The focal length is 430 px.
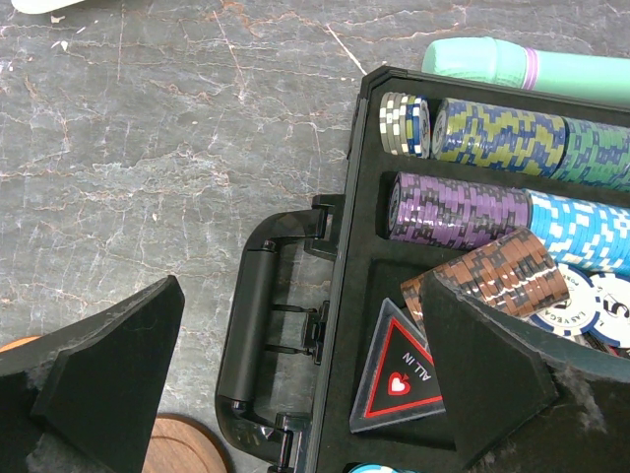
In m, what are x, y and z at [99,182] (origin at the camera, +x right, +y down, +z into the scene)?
(-0.150, -0.037, 0.292)

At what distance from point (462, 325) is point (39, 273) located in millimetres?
274

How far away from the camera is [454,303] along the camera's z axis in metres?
0.118

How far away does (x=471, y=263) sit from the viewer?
207 millimetres

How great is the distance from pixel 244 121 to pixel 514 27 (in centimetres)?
22.6

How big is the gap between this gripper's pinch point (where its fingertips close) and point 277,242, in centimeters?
11.6

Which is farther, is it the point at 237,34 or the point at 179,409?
the point at 237,34

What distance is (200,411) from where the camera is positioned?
0.258 metres

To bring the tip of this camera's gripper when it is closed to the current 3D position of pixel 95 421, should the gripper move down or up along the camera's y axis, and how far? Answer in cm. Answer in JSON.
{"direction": "down", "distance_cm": 2.1}

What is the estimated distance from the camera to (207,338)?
0.884 ft

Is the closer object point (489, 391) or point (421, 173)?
point (489, 391)

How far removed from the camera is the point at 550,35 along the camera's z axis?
0.337 m

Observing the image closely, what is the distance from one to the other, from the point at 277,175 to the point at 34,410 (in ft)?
0.796

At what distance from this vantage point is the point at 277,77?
12.51 inches

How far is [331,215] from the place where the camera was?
244 mm

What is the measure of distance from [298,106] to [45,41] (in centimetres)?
20.1

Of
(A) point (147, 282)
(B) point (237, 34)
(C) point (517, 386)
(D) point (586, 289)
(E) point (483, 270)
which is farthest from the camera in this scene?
(B) point (237, 34)

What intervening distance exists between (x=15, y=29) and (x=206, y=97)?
0.161m

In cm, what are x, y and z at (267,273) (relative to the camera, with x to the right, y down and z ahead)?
(-2.9, 2.2, 25.8)

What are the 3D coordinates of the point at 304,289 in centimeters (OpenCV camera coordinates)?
(-0.7, 3.4, 27.9)

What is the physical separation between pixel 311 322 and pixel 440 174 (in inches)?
4.44

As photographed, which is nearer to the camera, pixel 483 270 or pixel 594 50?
pixel 483 270

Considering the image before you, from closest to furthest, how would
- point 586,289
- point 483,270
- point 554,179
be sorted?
point 483,270, point 586,289, point 554,179

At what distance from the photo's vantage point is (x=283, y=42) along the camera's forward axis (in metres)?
0.325

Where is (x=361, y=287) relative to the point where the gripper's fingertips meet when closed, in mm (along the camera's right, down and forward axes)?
(30, 10, 80)

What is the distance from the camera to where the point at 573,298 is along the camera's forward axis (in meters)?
0.224

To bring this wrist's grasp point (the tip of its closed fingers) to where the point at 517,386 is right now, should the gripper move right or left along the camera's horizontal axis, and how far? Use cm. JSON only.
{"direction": "right", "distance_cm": 4.5}
